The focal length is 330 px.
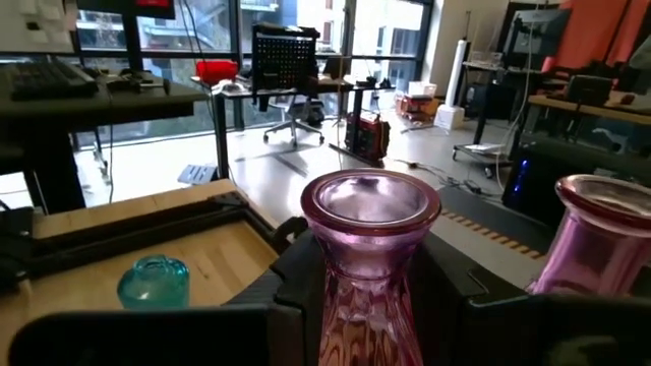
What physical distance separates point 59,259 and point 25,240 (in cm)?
5.2

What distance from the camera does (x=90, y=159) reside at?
2739 mm

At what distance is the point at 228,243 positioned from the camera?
0.547m

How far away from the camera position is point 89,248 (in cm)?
48.5

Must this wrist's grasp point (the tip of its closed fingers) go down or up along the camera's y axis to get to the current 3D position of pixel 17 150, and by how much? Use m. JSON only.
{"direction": "up", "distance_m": 0.084}

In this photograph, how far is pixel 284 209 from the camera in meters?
2.293

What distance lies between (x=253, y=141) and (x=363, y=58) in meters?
2.049

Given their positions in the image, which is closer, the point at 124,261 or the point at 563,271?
the point at 563,271

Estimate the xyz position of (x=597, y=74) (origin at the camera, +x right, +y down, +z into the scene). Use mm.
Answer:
(1992, -811, 2449)

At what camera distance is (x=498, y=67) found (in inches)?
111.06

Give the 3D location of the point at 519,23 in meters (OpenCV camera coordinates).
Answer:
(1.583, -1.344, 2.763)

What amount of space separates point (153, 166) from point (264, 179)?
93.7 centimetres

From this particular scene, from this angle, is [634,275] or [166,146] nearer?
[634,275]

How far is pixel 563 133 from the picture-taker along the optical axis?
101.38 inches

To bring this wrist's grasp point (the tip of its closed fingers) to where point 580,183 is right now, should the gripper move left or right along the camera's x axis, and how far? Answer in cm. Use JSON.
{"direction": "right", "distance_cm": 7.4}

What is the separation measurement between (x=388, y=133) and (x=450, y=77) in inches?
102.78

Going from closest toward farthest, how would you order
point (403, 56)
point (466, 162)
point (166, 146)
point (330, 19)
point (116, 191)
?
point (116, 191)
point (166, 146)
point (466, 162)
point (330, 19)
point (403, 56)

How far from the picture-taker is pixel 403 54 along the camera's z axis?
492.1 cm

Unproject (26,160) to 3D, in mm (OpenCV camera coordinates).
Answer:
(-649, -48, 693)

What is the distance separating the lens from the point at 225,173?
2.489m

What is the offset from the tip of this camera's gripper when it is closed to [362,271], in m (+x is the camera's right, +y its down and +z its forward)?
(-0.003, 0.005, -0.023)

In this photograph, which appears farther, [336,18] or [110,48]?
[336,18]

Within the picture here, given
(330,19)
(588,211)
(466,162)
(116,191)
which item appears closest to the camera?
(588,211)

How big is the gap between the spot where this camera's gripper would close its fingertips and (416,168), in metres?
3.172

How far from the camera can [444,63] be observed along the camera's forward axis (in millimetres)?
5019

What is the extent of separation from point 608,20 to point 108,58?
413.7 cm

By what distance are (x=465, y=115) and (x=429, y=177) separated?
2.274 meters
